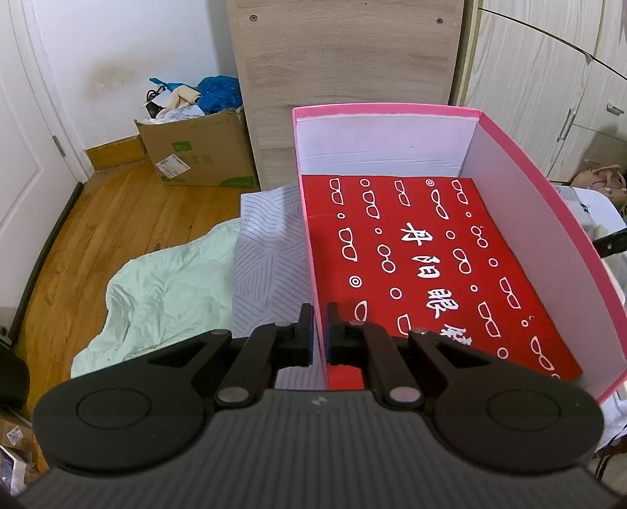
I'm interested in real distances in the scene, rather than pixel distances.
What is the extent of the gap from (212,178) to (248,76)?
0.41 meters

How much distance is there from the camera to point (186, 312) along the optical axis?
593 mm

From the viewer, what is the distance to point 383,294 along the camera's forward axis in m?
0.20

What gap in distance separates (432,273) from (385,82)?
0.48 m

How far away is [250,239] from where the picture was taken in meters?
0.30

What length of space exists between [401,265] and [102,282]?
0.83m

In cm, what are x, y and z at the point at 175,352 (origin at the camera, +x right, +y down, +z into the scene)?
(-4.2, 3.3, 7.3)

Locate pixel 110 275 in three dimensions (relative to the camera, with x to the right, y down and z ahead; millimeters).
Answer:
(-601, 101, 687)

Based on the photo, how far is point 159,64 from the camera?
76.4 cm

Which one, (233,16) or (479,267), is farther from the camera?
(233,16)

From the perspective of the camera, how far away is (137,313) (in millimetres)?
563

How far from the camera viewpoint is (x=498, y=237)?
244 millimetres

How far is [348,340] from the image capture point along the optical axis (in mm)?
95

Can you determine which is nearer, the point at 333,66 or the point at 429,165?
the point at 429,165

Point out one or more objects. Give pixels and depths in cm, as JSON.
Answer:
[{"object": "wood-grain panel", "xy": [345, 71], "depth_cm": 51.7}, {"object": "pink box", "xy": [549, 188], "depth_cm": 18.4}, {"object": "red printed sheet", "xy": [423, 255], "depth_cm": 22.7}]

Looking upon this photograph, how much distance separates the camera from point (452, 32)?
0.43 meters

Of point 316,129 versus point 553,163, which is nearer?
point 316,129

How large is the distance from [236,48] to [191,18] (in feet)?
1.49
